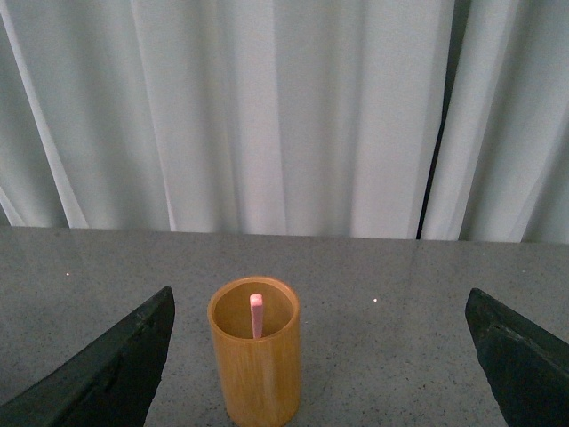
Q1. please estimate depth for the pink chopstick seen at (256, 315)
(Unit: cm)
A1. 22.4 cm

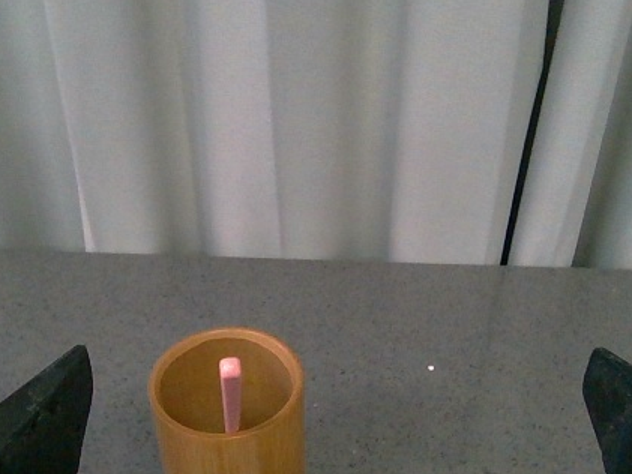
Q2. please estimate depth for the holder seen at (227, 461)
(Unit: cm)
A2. 28.0 cm

